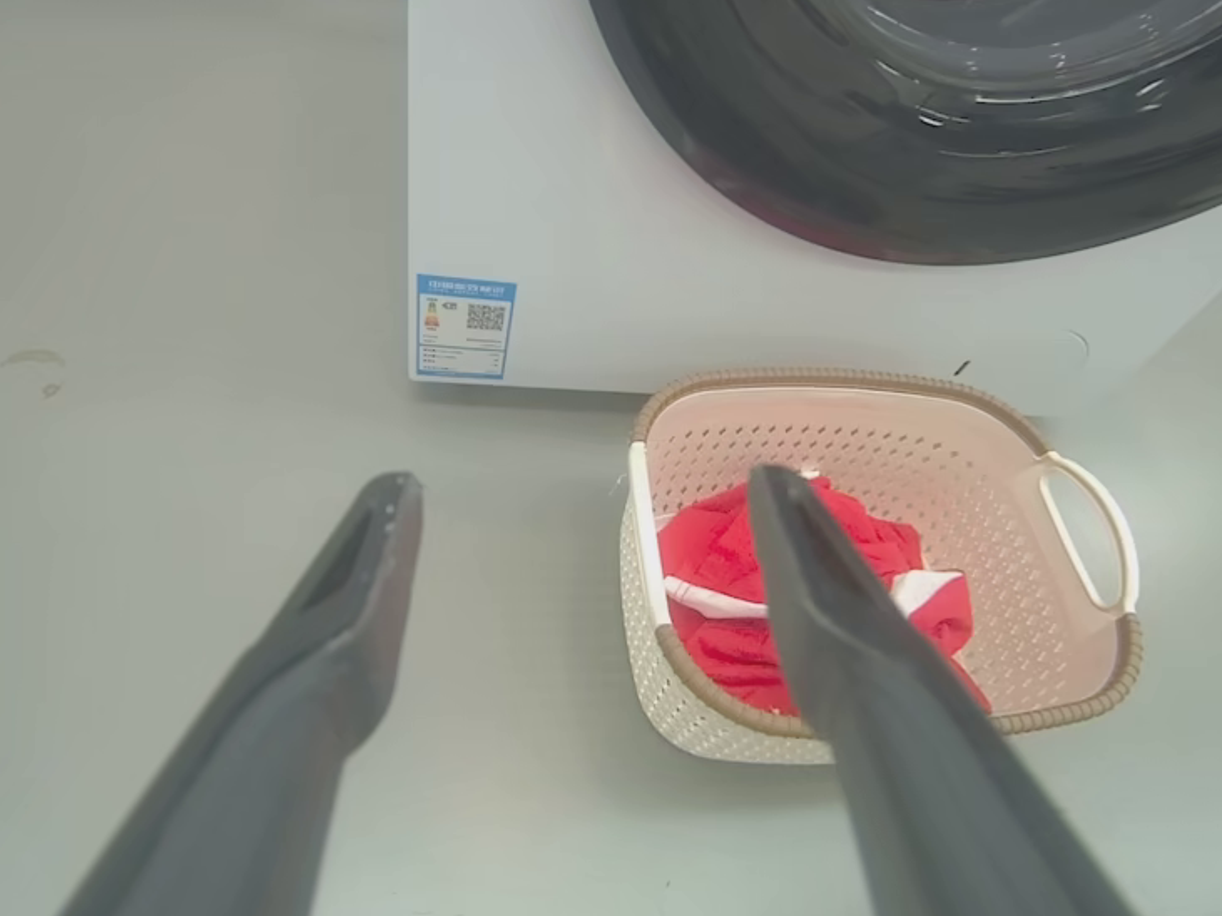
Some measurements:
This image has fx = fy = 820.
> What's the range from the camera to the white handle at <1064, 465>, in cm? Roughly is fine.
52 cm
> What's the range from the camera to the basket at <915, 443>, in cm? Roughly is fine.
59 cm
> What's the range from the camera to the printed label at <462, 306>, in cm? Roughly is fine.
56 cm
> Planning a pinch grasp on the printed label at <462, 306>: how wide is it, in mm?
65 mm
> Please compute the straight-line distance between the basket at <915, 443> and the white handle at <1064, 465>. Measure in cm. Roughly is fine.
10 cm
